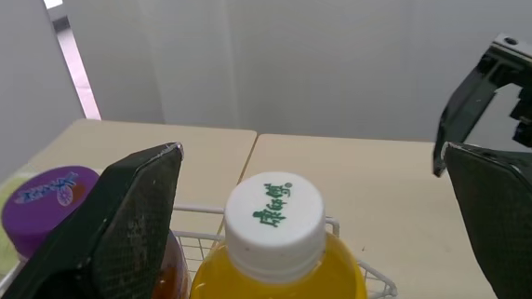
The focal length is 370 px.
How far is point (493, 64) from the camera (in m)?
0.169
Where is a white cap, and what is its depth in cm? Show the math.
Pixel: (275, 234)
Endpoints: (275, 172), (275, 282)
Apparent span = 282 - 172 = 110 px
True span ≈ 3.1 cm
Distance from the camera = focal length × true span / apparent span = 370 × 3.1 / 110 = 10.4 cm
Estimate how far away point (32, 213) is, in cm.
12.0
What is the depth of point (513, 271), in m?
0.071
